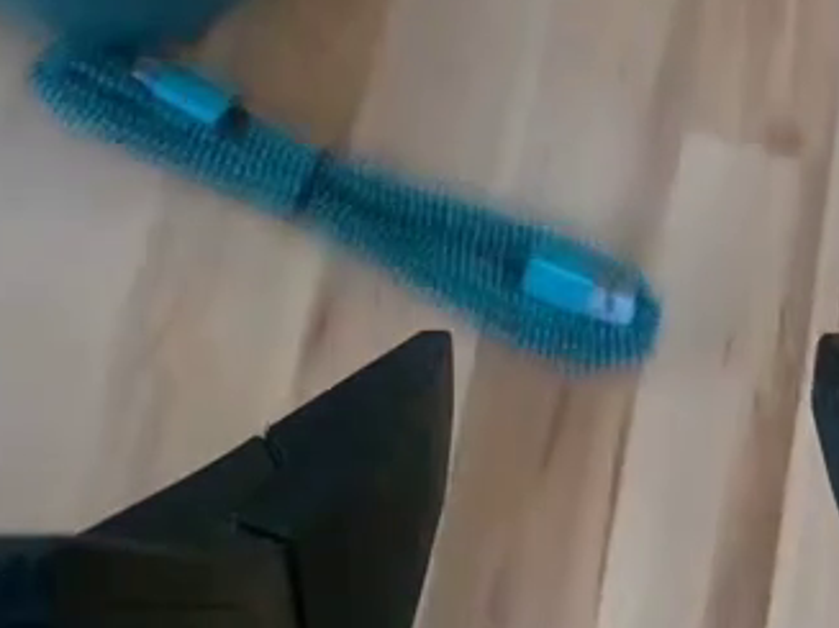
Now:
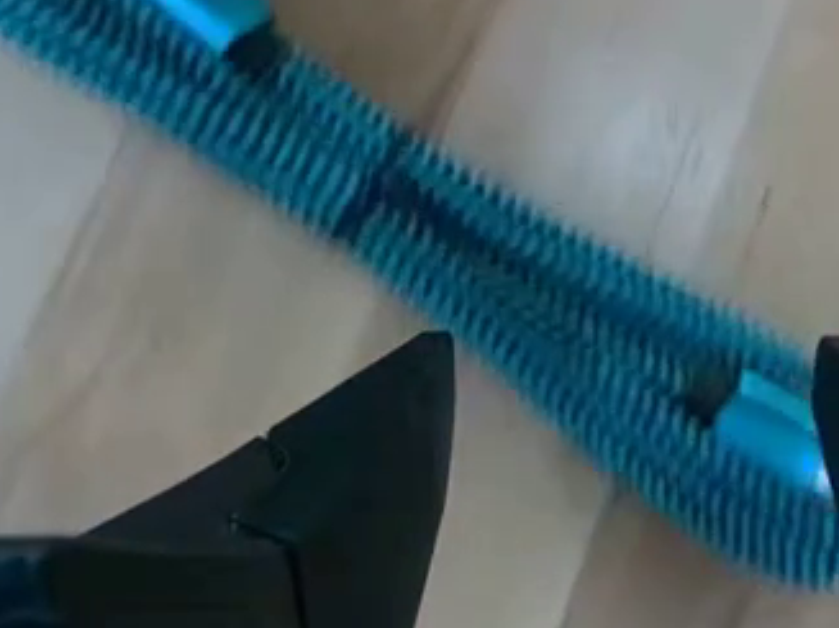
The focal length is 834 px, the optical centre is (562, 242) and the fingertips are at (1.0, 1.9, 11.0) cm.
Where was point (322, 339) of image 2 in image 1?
[293, 283]
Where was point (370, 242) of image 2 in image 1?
[311, 221]
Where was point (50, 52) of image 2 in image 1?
[120, 145]
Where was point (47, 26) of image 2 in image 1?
[117, 131]
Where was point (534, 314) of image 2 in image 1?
[412, 245]
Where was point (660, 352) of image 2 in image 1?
[489, 255]
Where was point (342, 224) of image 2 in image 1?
[294, 214]
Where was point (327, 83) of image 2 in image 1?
[274, 134]
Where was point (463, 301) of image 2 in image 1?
[371, 245]
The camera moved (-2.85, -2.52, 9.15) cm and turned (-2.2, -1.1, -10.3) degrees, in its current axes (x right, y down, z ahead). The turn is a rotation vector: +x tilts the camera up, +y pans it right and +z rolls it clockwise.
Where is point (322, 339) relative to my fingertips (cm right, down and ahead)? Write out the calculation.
Same point in image 1: (293, 283)
Lens distortion: small
Without the rotation = (293, 283) rotated by (2.2, 1.1, 10.3) degrees = (310, 204)
Shift in y = 204 − 339 = -135 px
Pixels from centre = 204 − 242 = -38 px
Depth = (focal length × move down − pixels from centre × move ahead) ÷ shift = (834 × (-2.52) − (-38) × 9.15) ÷ (-135) = (-2101.68 − (-347.7)) ÷ (-135) = -1753.98 ÷ (-135) = 13.0 cm
Right of the camera = (x − centre x) × depth ÷ focal length = (322 − 562) × 13.0 ÷ 834 = -3.7 cm
Down from the camera = (y − centre y) × depth ÷ focal length = (339 − 242) × 13.0 ÷ 834 = 1.5 cm
Offset = (right, down, depth) − fingertips = (-3.7, 1.5, 13.0) − (1.0, 1.9, 11.0) = (-4.7, -0.4, 2.0) cm
Between the fingers? no
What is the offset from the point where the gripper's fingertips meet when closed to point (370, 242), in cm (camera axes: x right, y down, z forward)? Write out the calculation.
Same point in image 1: (311, 221)
Lens distortion: small
Without the rotation = (311, 221) rotated by (2.2, 1.1, 10.3) degrees = (338, 146)
Shift in y = 146 − 242 = -96 px
Pixels from centre = 146 − 242 = -96 px
Depth = (focal length × move down − pixels from centre × move ahead) ÷ shift = (834 × (-2.52) − (-96) × 9.15) ÷ (-96) = (-2101.68 − (-878.4)) ÷ (-96) = -1223.28 ÷ (-96) = 12.7 cm
Right of the camera = (x − centre x) × depth ÷ focal length = (370 − 562) × 12.7 ÷ 834 = -2.9 cm
Down from the camera = (y − centre y) × depth ÷ focal length = (242 − 242) × 12.7 ÷ 834 = 0.0 cm
Offset = (right, down, depth) − fingertips = (-2.9, 0.0, 12.7) − (1.0, 1.9, 11.0) = (-3.9, -1.9, 1.7) cm
Between the fingers? no
